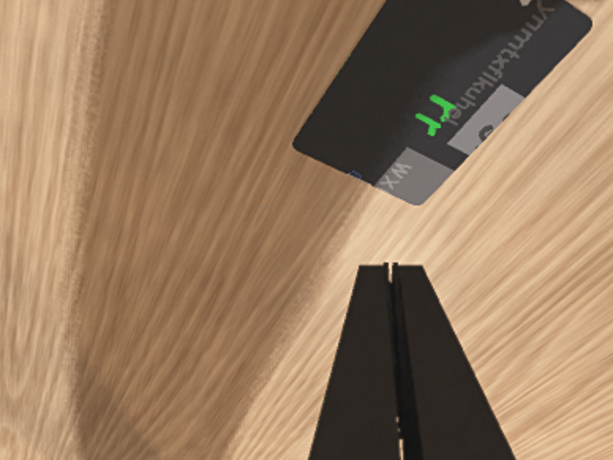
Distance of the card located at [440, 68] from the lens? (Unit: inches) 6.6
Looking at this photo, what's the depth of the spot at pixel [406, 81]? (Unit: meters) 0.173
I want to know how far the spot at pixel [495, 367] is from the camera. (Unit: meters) 0.288
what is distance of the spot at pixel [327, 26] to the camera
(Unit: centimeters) 16.3
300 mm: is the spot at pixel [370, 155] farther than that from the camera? no
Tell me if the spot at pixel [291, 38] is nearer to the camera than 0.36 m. yes
